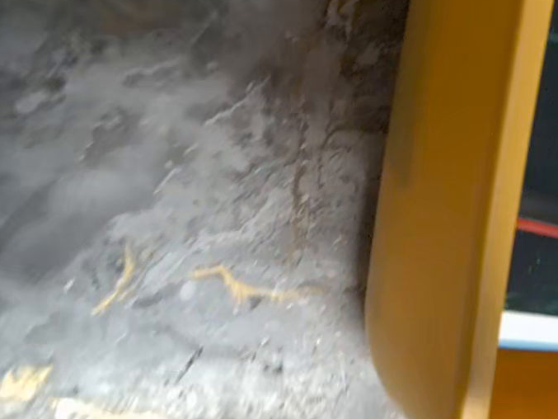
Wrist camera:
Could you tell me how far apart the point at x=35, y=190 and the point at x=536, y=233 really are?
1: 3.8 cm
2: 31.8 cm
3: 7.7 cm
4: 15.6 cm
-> 4
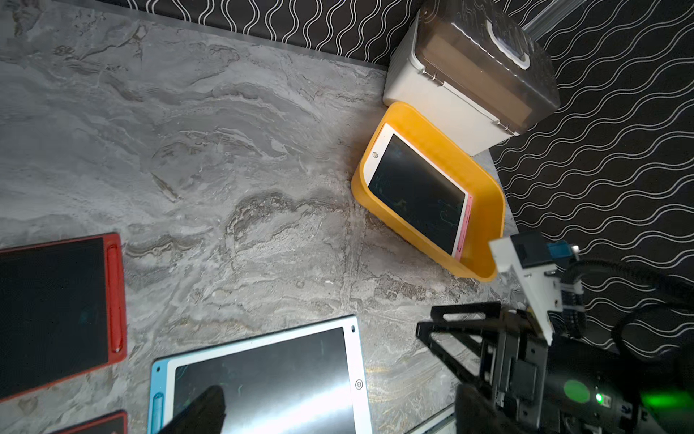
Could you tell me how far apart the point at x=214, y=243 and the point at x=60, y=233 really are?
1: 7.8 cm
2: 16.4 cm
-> 2
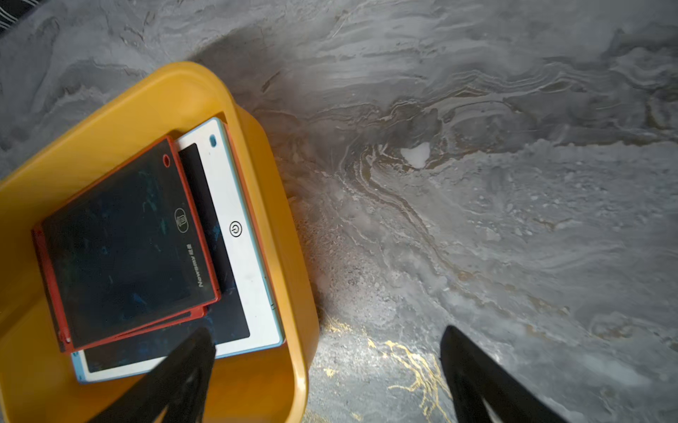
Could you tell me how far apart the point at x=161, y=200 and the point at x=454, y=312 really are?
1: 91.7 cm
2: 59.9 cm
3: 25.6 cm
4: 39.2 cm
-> 3
